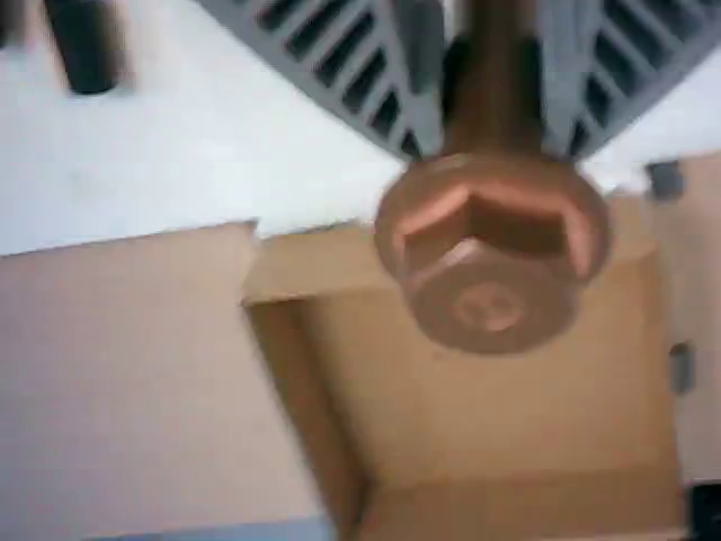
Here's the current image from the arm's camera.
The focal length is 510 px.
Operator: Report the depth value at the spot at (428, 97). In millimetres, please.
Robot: About 76 millimetres
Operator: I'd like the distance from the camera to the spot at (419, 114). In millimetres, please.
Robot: About 77 millimetres
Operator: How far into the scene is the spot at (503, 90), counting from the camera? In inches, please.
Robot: About 3.2 inches
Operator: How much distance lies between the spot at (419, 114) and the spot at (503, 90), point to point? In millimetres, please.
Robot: About 16 millimetres
